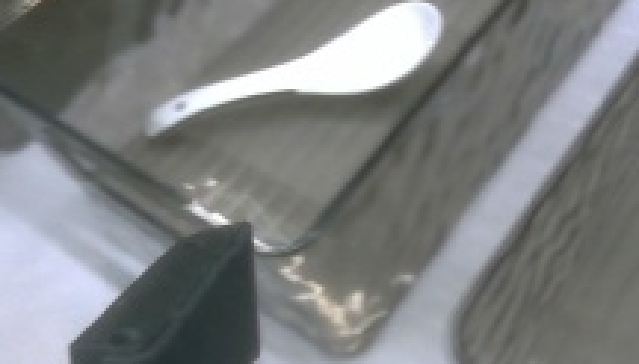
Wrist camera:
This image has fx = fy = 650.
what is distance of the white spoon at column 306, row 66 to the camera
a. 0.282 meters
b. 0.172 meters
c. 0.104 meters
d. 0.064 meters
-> a
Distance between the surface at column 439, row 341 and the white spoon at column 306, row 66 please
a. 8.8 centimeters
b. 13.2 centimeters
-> b
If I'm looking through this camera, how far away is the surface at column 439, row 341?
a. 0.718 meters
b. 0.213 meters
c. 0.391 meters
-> b
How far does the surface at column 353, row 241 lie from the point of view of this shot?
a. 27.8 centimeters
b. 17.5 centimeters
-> b
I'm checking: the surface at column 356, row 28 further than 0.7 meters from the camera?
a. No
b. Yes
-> a
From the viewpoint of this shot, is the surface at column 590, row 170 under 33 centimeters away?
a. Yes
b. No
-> a
